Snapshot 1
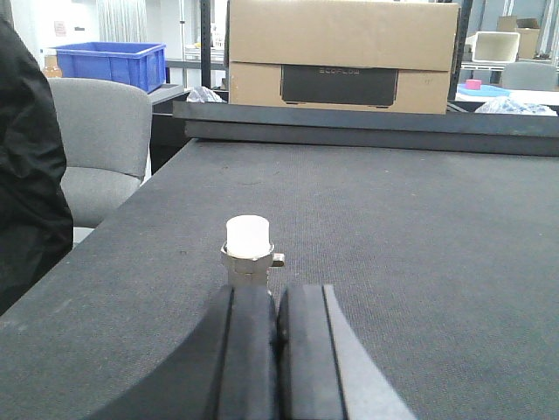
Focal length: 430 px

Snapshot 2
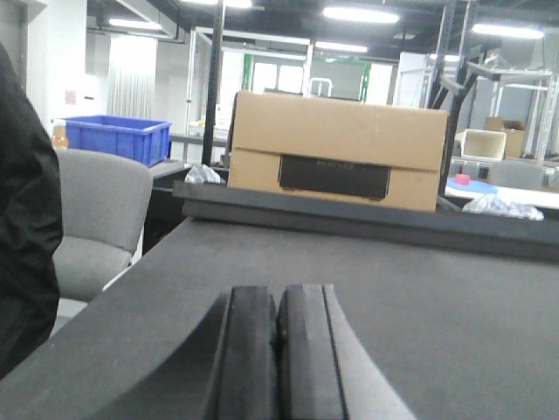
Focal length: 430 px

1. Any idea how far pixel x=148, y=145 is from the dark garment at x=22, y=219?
0.855 m
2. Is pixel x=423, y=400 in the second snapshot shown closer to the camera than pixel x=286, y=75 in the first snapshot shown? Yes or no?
yes
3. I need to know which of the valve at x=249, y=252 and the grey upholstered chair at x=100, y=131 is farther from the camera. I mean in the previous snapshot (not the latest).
the grey upholstered chair
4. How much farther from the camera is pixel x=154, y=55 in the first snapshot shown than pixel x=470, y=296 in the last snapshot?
0.844 m
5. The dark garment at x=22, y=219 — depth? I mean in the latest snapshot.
0.662 m
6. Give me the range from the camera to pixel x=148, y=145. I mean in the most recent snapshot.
1.493 m
